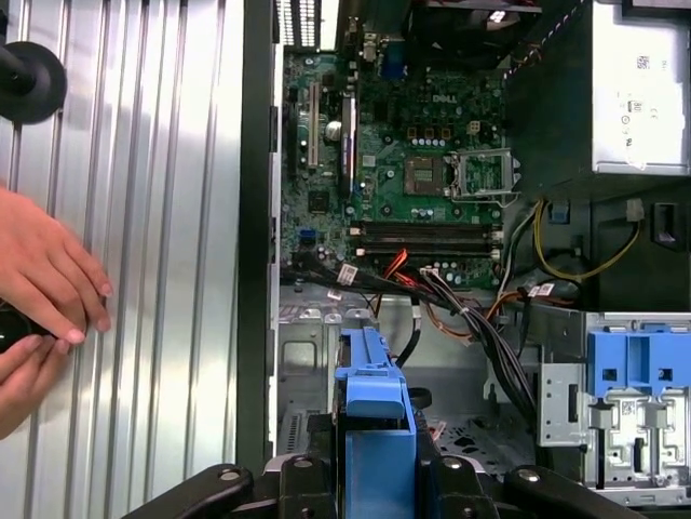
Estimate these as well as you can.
Ranking the point at column 122, row 393 and the point at column 577, row 20 by depth, the farther comes out as the point at column 122, row 393.
The vector from the point at column 662, row 448 to the point at column 579, row 36 has a length of 33 centimeters.
The real-world distance between the point at column 85, row 137 and the point at column 525, row 289 is approximately 49 centimeters.
From the look of it, the point at column 579, row 36 is 34 centimeters from the camera.
The range from the camera to the point at column 662, row 448 is 32 centimeters.
The 3D distance between the point at column 122, row 393 and the point at column 679, row 181 comes to 55 centimeters.
